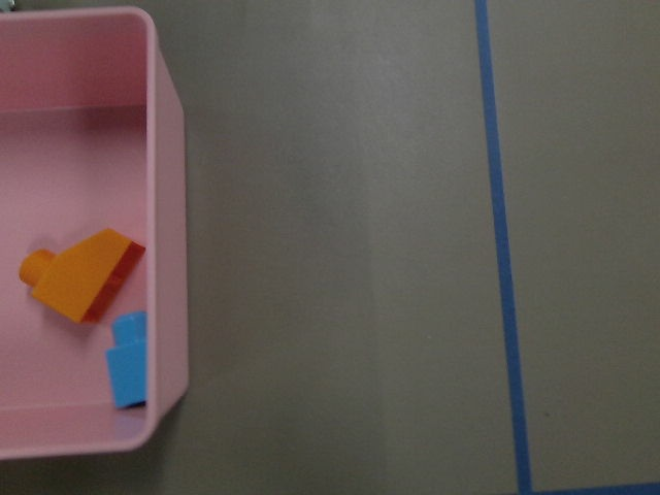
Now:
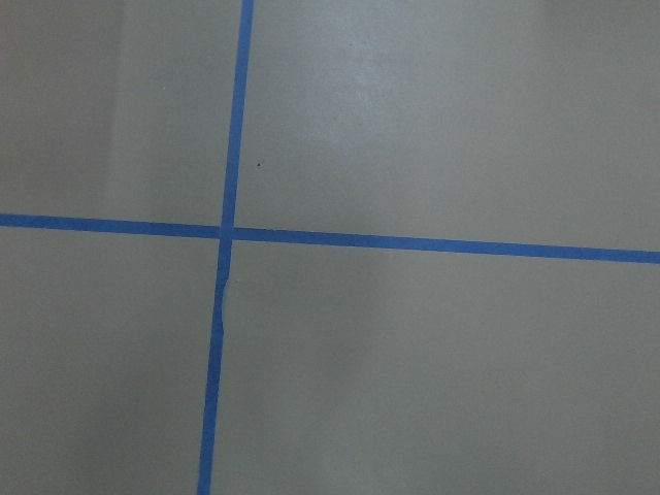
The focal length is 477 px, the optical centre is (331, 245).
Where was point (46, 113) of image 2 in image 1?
[308, 385]
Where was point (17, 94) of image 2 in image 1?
[271, 366]
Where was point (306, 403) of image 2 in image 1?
out of view
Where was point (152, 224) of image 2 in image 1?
out of view
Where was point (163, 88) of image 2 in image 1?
[429, 337]
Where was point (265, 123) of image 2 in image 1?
[546, 363]
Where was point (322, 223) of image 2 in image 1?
[628, 473]
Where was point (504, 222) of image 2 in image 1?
out of view
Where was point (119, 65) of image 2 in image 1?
[376, 317]
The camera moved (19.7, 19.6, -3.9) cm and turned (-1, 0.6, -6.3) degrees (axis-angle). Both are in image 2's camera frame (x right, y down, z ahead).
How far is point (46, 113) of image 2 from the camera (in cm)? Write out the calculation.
In image 1: (308, 385)
Lens distortion: small
Corrected for the turn = (308, 385) rotated by (1, -0.6, 6.3) degrees = (288, 372)
Shift in y = 372 - 113 = 259 px
Pixels from centre = 372 - 245 = 127 px
Depth = (focal length * move down - pixels from centre * move ahead) / shift = (477 * 19.6 - 127 * (-3.9)) / 259 = (9349.2 - (-495.3)) / 259 = 9844.5 / 259 = 38.0 cm
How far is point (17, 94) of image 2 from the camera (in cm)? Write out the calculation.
In image 1: (271, 366)
Lens distortion: small
Corrected for the turn = (271, 366) rotated by (1, -0.6, 6.3) degrees = (254, 350)
Shift in y = 350 - 94 = 256 px
Pixels from centre = 350 - 245 = 105 px
Depth = (focal length * move down - pixels from centre * move ahead) / shift = (477 * 19.6 - 105 * (-3.9)) / 256 = (9349.2 - (-409.5)) / 256 = 9758.7 / 256 = 38.1 cm
